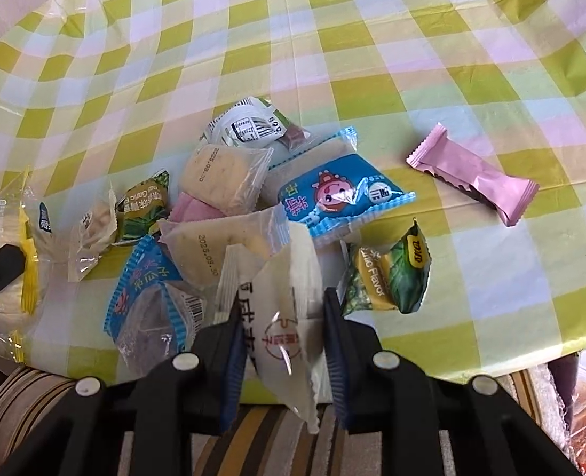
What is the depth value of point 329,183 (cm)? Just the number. 16.5
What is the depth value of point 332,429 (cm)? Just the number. 14.1
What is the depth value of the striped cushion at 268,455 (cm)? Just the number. 13.0
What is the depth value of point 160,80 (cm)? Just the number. 34.6
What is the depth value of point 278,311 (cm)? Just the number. 9.8
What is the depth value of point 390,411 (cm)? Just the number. 6.4
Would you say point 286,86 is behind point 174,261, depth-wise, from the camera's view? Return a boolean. true
